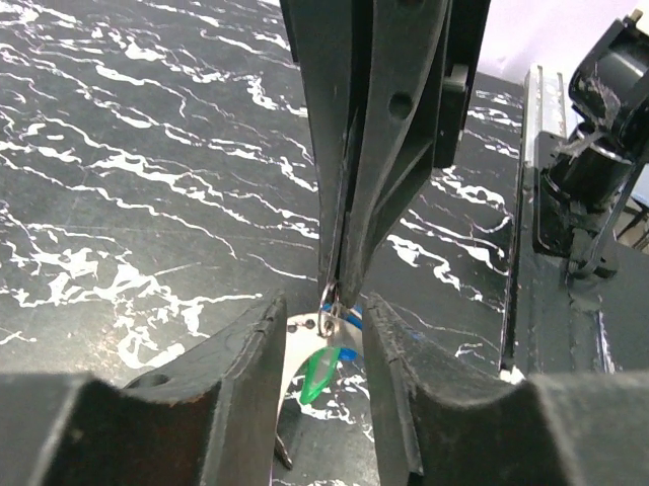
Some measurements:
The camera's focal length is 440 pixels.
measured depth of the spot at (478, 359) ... 28.0 centimeters.
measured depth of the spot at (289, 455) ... 22.2 centimeters.
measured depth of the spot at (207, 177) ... 35.4 centimeters.
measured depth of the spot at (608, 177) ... 37.5 centimeters.
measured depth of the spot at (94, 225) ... 30.2 centimeters.
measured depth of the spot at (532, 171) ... 44.2 centimeters.
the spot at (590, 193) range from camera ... 39.0 centimeters.
